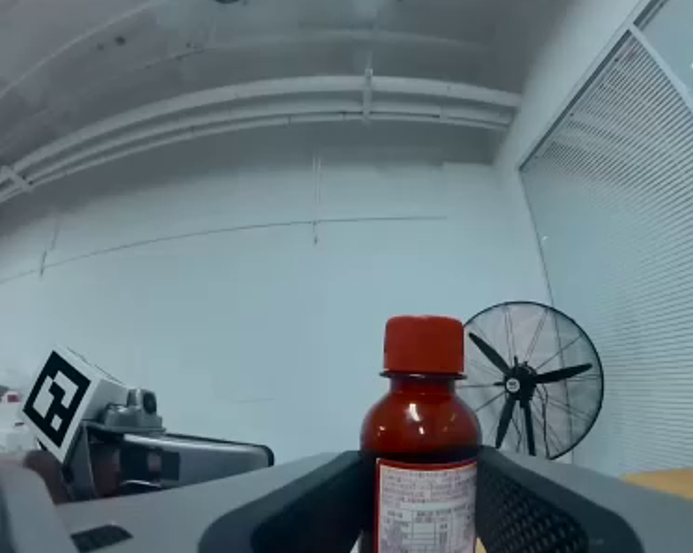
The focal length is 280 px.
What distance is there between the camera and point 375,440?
95mm

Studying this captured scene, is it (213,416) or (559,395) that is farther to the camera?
(213,416)

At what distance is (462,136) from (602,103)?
123.6cm

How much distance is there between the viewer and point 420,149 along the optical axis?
6.549 ft

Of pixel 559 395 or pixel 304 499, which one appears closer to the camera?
pixel 304 499

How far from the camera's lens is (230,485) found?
0.073 m

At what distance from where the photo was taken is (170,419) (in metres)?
1.505

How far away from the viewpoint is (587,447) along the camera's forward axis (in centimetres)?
92.9

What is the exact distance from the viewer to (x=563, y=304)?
122.3cm

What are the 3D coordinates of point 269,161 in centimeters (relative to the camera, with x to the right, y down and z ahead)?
(-57.6, -83.2, 205.4)

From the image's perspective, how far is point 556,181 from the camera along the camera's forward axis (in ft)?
4.116

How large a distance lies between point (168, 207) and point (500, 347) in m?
2.355

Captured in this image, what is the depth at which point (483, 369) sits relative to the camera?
1.187m

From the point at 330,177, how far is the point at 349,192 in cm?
18.2

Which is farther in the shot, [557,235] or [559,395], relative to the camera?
[557,235]

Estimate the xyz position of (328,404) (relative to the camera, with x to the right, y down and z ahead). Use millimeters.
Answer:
(-117, 687, 1453)

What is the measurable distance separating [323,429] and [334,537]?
4.993 feet
